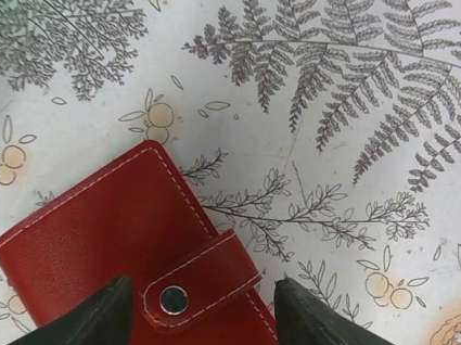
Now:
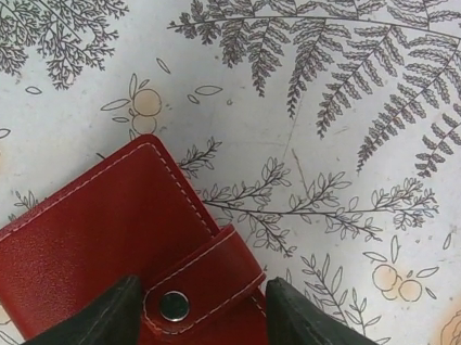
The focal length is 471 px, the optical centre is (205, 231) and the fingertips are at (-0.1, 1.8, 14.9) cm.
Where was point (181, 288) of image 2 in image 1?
[181, 284]
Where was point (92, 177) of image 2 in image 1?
[99, 178]
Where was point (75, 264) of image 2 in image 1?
[83, 258]
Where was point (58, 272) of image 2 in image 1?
[67, 266]
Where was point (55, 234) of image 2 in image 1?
[66, 230]
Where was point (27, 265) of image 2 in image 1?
[40, 258]
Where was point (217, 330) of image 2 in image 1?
[214, 324]
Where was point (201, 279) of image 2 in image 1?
[200, 276]
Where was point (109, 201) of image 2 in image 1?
[114, 200]
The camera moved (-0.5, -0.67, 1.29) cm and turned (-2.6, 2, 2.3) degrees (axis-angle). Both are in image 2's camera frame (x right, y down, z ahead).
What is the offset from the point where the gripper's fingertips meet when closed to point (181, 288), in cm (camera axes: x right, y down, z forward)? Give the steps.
Match in image 1: (181, 284)
Lens distortion: small
Corrected for the turn = (181, 284) rotated by (2.6, -2, -2.3) degrees = (166, 264)
Shift in y = 264 - 288 = -24 px
Pixels from centre = 264 - 231 = 33 px
Depth = (focal length · move down - pixels from centre · move ahead) / shift = (471 · (-0.67) - 33 · 1.29) / (-24) = (-315.57 - 42.57) / (-24) = -358.14 / (-24) = 14.9 cm
Right of the camera = (x - centre x) · depth / focal length = (181 - 205) · 14.9 / 471 = -0.8 cm
Down from the camera = (y - centre y) · depth / focal length = (288 - 231) · 14.9 / 471 = 1.8 cm
Offset = (right, down, depth) - fingertips = (-0.8, 1.8, 14.9) - (-0.1, 1.8, 14.9) = (-0.7, 0.0, 0.0) cm
Would the fingertips close on that exact spot? yes
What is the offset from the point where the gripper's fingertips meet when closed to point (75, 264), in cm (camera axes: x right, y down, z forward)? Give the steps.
Match in image 1: (83, 258)
Lens distortion: small
Corrected for the turn = (83, 258) rotated by (2.6, -2, -2.3) degrees = (66, 242)
Shift in y = 242 - 264 = -22 px
Pixels from centre = 242 - 231 = 11 px
Depth = (focal length · move down - pixels from centre · move ahead) / shift = (471 · (-0.67) - 11 · 1.29) / (-22) = (-315.57 - 14.19) / (-22) = -329.76 / (-22) = 15.0 cm
Right of the camera = (x - centre x) · depth / focal length = (75 - 205) · 15.0 / 471 = -4.1 cm
Down from the camera = (y - centre y) · depth / focal length = (264 - 231) · 15.0 / 471 = 1.1 cm
Offset = (right, down, depth) - fingertips = (-4.1, 1.1, 15.0) - (-0.1, 1.8, 14.9) = (-4.0, -0.7, 0.1) cm
Would the fingertips close on that exact spot? maybe
